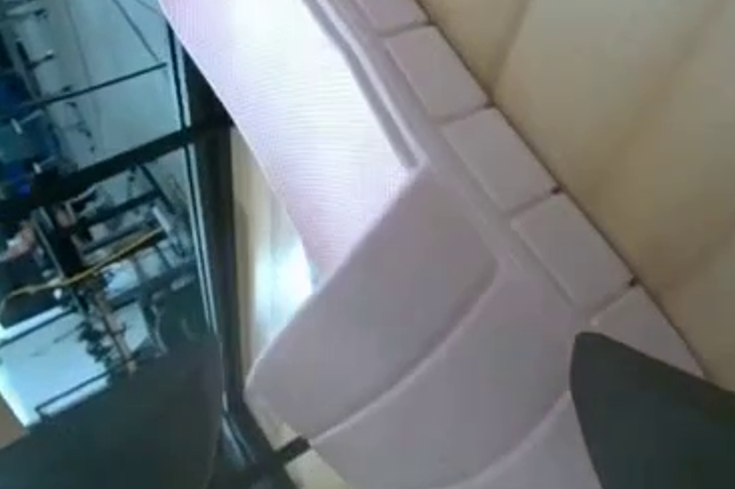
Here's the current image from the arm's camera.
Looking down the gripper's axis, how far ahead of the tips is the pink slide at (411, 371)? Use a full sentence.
Looking down the gripper's axis, the fingertips are behind the pink slide at (411, 371) by 19mm.
